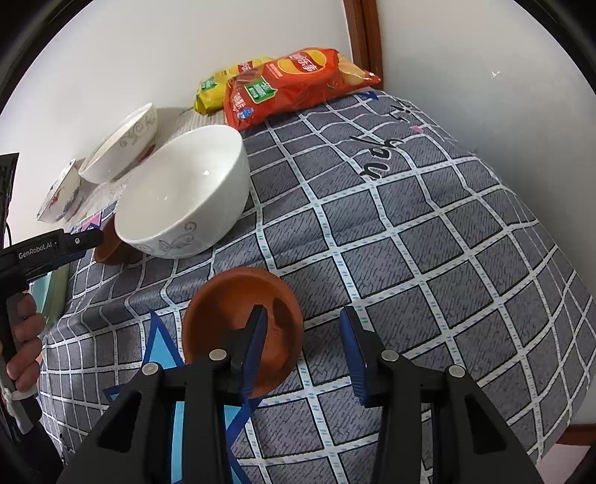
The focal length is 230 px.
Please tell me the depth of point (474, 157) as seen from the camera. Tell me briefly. The depth of point (474, 157) is 16cm.
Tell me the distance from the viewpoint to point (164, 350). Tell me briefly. The distance from the camera to point (164, 350) is 14cm.
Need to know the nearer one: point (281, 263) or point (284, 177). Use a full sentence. Looking at point (281, 263) and point (284, 177), what sits nearer the lens is point (281, 263).
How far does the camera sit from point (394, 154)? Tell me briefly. By my estimate, point (394, 154) is 16cm from the camera.
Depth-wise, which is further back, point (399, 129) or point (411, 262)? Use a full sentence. When point (399, 129) and point (411, 262) are compared by camera distance, the farther is point (399, 129).
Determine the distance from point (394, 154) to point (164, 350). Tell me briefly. Between point (394, 154) and point (164, 350), the distance is 24cm.
